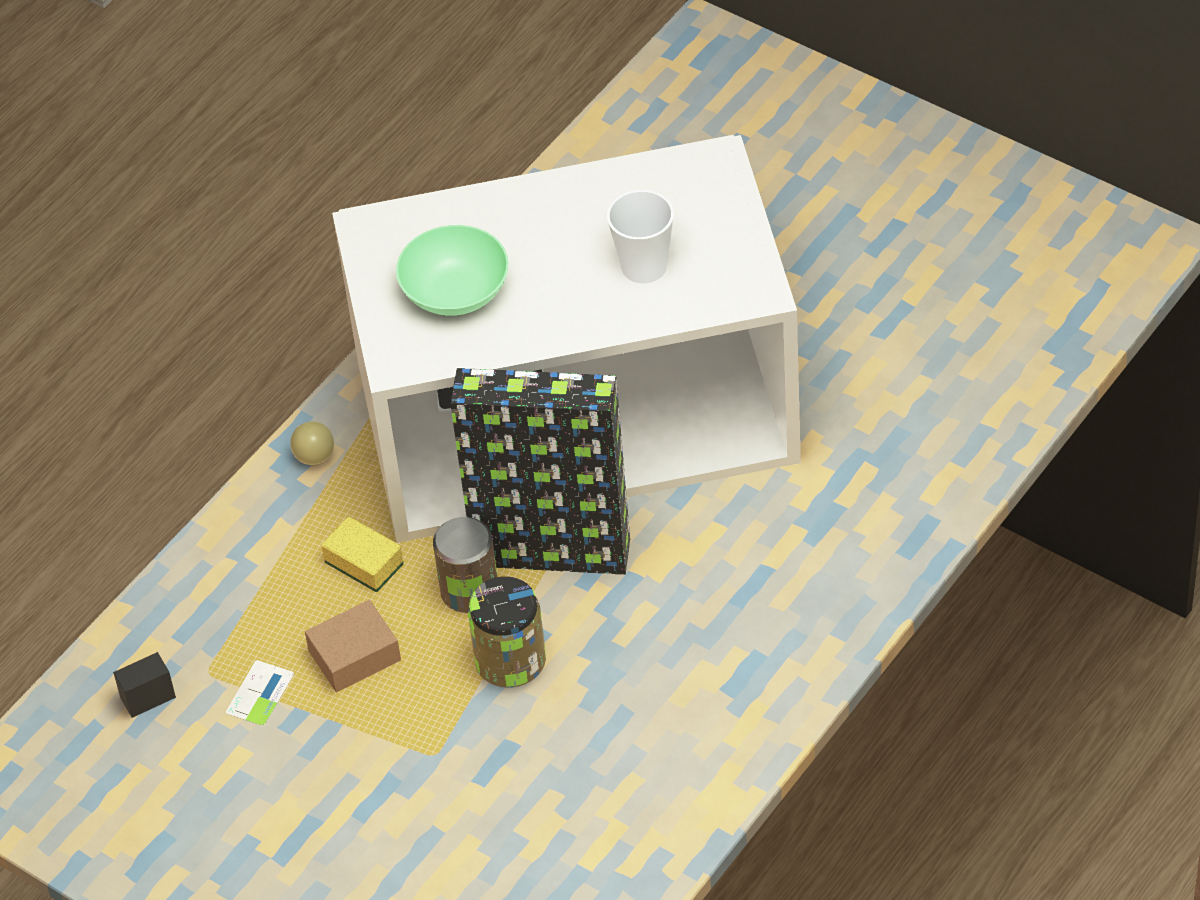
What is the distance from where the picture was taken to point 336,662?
4.482 meters

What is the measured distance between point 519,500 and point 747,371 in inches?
17.05

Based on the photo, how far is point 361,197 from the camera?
6.223 metres

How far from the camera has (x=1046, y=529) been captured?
5.628 metres

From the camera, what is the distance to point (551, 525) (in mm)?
4531

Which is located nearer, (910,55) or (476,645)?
(476,645)

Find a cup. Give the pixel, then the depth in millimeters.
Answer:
(641, 234), 4517 millimeters

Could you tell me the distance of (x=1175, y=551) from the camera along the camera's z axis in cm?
546.1

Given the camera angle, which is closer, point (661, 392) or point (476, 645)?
point (476, 645)

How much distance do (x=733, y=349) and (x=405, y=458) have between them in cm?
45.9

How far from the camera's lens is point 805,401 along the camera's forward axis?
15.605ft

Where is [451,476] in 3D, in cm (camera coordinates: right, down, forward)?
(-19.1, 3.4, 469.0)

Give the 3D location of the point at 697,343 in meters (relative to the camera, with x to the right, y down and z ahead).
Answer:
(0.129, -0.141, 4.807)

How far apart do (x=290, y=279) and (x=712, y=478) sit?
63.53 inches

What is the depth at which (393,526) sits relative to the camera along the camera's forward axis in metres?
4.644

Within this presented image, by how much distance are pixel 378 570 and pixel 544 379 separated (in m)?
0.374

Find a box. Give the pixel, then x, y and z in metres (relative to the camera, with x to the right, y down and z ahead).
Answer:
[544,467], at (-0.068, 0.021, 4.441)

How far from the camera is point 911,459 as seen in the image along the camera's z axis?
468.5 centimetres
